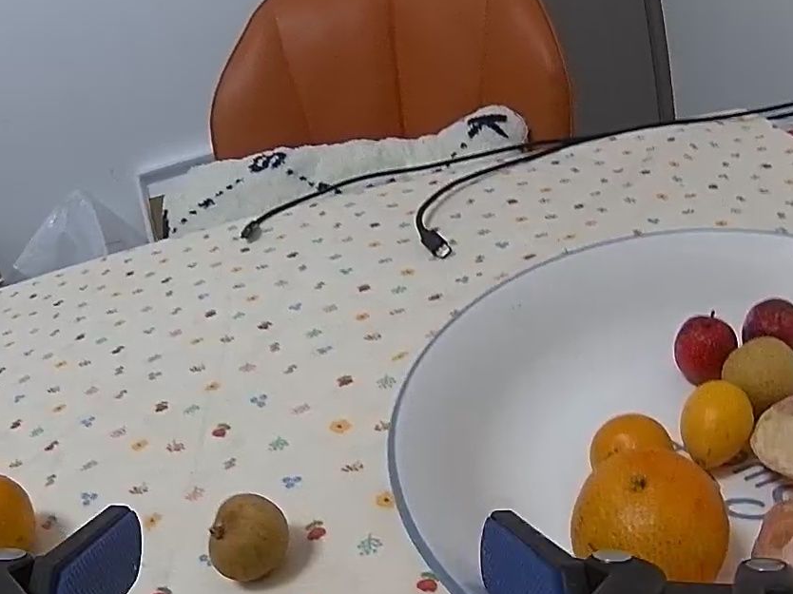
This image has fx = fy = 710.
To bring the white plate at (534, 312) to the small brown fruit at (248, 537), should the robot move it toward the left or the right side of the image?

left

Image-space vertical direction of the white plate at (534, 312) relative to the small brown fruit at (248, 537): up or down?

up

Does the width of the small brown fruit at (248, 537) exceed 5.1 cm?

no

